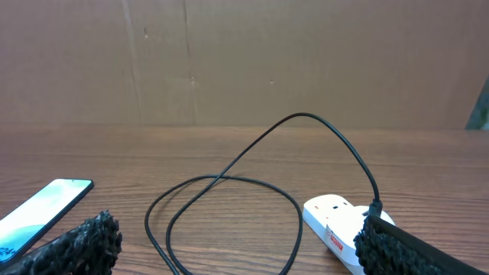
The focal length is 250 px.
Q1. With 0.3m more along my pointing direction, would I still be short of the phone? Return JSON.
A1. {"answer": false}

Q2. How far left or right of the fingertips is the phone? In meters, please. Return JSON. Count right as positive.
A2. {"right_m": -0.295}

